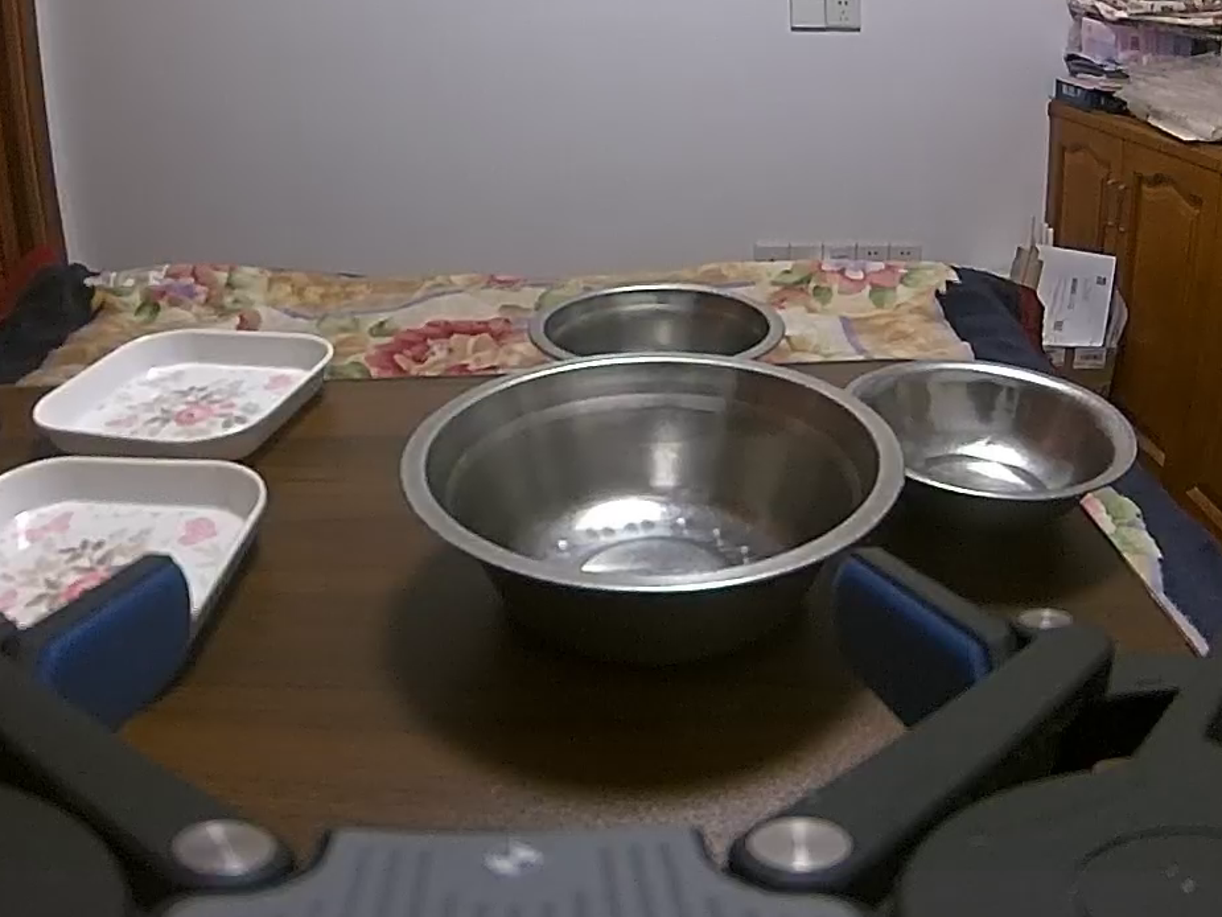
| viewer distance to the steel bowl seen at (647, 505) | 39.8 cm |
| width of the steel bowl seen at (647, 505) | 14.6 cm |
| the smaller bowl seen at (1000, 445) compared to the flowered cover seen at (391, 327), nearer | The smaller bowl |
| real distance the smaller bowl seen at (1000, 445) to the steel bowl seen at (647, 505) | 17.0 cm |
